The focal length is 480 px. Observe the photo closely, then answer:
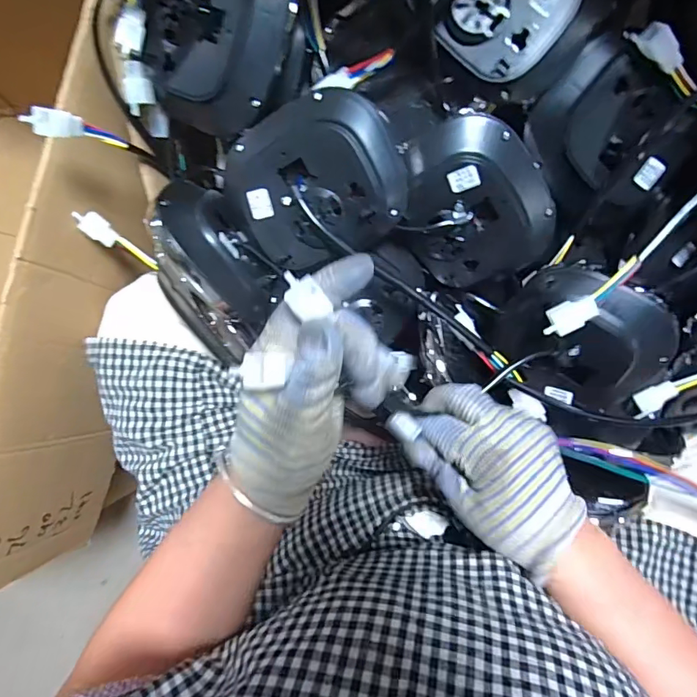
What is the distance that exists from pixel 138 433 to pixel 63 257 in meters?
0.166

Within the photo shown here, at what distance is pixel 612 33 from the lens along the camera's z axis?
34.1cm

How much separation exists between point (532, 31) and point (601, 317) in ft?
0.650

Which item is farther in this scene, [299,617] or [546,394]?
[546,394]

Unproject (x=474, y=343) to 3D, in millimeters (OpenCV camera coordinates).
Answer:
(105, -4, 398)

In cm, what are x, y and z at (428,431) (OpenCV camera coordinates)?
(5.4, 5.6, 32.1)

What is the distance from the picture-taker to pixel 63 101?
39.2cm

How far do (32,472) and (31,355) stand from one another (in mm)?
114

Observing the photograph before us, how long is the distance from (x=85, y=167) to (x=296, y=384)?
0.316 m

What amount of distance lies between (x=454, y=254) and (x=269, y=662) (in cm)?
32.2

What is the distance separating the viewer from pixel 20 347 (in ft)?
1.314

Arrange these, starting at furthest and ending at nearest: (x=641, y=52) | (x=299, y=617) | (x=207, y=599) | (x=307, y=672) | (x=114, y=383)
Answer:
(x=114, y=383)
(x=641, y=52)
(x=207, y=599)
(x=299, y=617)
(x=307, y=672)

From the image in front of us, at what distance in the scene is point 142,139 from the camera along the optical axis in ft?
1.364

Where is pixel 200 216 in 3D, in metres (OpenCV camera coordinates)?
(-0.108, -0.097, 0.355)

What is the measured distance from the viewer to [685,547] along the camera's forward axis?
16.84 inches

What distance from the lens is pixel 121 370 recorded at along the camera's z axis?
42.9 centimetres

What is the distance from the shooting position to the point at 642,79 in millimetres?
349

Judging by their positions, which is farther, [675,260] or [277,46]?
[675,260]

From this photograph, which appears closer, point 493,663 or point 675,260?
point 493,663

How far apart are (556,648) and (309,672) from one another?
0.128 meters

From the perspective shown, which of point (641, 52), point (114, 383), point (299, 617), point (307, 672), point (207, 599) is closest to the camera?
point (307, 672)

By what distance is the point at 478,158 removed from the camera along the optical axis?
14.49 inches

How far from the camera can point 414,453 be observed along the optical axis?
1.081 ft
